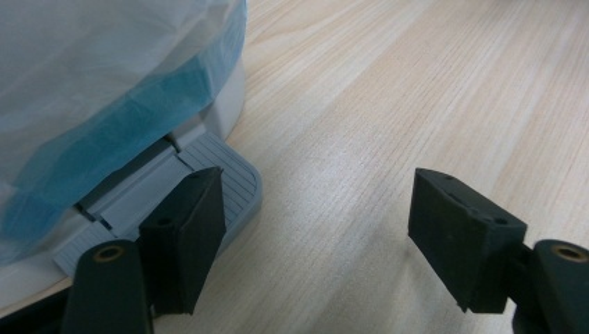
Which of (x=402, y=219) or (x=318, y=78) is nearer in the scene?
(x=402, y=219)

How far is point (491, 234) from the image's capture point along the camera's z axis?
0.198ft

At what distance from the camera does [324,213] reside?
0.121 m

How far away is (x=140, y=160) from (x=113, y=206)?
0.062 ft

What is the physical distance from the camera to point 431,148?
139 millimetres

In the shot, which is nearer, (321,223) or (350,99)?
(321,223)

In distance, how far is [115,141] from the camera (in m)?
0.092

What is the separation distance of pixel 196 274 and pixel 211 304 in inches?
1.44

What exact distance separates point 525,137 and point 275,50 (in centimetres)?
14.0

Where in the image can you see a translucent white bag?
(104, 63)

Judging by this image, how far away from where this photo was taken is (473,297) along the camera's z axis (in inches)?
2.56

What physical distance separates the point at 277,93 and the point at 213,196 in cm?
9.1

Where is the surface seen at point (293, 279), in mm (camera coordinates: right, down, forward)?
(0, 40, 107)

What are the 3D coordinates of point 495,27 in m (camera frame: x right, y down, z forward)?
(0.130, -0.091, 0.194)

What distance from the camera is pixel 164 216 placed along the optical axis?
0.068 metres

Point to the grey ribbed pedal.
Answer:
(234, 181)

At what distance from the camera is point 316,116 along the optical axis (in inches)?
5.97

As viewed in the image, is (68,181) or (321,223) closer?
(68,181)

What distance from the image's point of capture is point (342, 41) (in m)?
0.188
